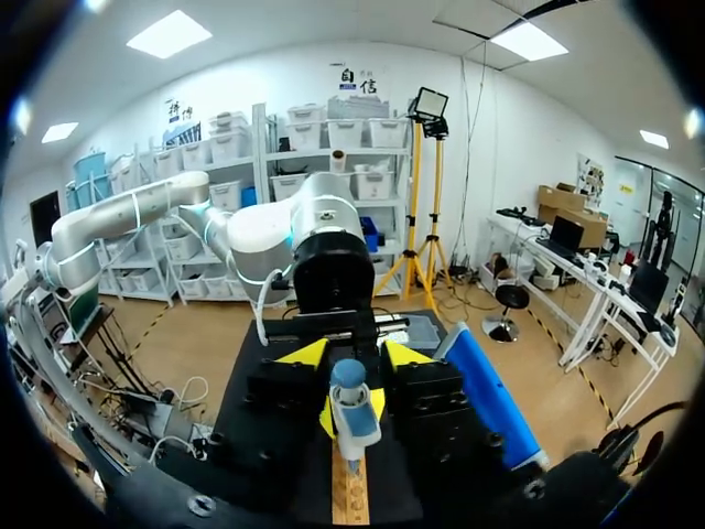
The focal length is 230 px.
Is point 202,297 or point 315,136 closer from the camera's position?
point 315,136

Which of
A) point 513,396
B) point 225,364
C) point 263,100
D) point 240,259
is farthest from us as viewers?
point 263,100

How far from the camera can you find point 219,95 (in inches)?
65.68

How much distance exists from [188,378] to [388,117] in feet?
9.360

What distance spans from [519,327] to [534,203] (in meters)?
1.868

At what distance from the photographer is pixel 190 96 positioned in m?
1.588

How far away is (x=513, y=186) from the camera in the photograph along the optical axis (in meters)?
2.374

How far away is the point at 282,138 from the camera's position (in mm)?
1737

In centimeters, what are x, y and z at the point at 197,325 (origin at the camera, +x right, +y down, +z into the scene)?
(-151.2, 64.1, 175.9)

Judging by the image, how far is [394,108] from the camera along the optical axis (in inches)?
76.57

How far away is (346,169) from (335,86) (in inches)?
36.40

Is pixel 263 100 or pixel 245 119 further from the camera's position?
pixel 263 100

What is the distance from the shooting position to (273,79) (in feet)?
5.577

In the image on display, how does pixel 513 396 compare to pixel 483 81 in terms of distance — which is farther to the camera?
pixel 483 81

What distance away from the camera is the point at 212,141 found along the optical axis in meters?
1.481

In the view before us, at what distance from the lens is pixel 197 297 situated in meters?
1.964

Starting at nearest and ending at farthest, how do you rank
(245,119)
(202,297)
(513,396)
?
1. (513,396)
2. (245,119)
3. (202,297)

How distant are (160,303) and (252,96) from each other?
8.317 ft

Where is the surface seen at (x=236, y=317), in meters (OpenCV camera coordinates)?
(-1.130, 0.559, 1.915)

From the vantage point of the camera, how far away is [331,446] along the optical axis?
38.6 cm

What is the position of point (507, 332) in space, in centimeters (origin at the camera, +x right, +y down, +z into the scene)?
(129.5, 64.1, 163.1)

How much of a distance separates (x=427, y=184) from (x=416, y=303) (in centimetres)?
122.3

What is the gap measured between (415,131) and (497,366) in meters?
1.855
